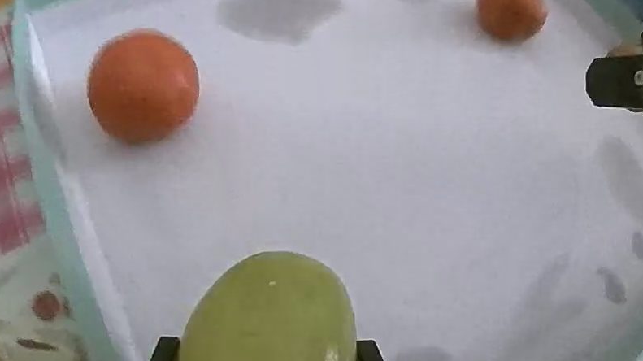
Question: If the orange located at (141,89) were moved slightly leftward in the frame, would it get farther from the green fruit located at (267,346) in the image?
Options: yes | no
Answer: yes

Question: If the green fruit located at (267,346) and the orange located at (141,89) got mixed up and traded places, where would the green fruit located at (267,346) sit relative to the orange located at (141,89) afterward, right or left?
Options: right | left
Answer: left

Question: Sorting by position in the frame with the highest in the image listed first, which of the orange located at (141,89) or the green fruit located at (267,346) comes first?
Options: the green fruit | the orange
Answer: the orange

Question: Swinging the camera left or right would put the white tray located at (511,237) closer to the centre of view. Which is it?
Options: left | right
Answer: right

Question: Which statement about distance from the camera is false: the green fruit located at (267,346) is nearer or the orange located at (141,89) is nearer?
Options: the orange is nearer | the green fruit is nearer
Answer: the orange is nearer

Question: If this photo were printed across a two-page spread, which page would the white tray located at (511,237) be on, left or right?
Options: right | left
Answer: right

